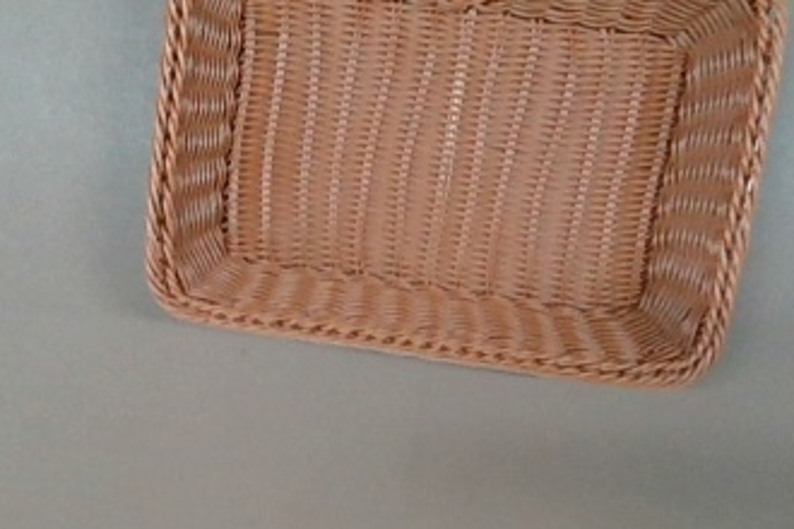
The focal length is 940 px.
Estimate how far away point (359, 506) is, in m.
0.633
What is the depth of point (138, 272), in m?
0.609
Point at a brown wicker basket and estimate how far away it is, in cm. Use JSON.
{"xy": [465, 140], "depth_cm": 58.5}
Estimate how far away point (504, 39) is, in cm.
57.2
